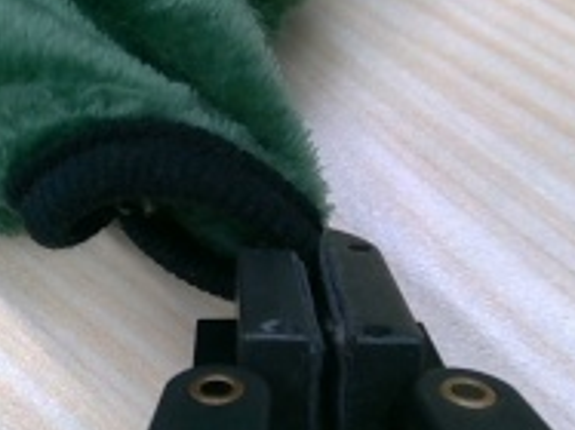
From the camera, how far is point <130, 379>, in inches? 4.6
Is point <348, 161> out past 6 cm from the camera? Yes.
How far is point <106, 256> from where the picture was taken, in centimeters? 12.4
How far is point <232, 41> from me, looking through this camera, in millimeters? 101
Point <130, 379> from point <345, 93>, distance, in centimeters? 7.1
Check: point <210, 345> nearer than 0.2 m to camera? Yes.
